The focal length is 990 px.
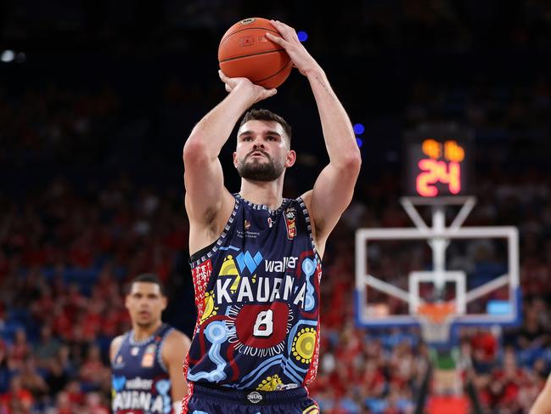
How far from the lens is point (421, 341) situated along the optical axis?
1463 centimetres

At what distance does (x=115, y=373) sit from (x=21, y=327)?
10.1 metres

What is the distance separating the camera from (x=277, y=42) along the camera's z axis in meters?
4.42

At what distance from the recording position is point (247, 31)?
448cm

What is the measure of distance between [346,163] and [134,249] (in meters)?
15.0

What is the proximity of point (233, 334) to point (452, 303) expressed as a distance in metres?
10.7

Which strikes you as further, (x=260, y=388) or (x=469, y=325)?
(x=469, y=325)

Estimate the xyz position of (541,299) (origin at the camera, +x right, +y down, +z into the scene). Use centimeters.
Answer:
(432, 150, 1603)

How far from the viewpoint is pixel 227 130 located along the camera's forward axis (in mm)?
4184

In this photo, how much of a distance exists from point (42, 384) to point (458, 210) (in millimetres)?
8163

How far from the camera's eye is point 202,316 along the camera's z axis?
421 centimetres

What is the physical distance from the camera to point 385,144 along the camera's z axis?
20032 millimetres

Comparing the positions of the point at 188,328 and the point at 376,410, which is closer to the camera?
the point at 376,410

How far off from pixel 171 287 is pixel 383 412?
559cm

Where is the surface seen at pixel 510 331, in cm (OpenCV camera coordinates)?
(390, 207, 1638)

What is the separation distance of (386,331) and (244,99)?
41.4 feet

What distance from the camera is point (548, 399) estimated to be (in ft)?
12.7

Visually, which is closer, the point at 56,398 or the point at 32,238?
the point at 56,398

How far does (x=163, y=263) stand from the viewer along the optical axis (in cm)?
1823

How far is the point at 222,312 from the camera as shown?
4172 mm

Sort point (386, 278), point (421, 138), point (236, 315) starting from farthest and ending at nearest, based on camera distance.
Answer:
point (386, 278), point (421, 138), point (236, 315)

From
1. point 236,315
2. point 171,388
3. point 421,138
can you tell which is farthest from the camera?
point 421,138

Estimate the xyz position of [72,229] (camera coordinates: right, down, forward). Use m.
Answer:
(-3.96, 0.43, 19.26)
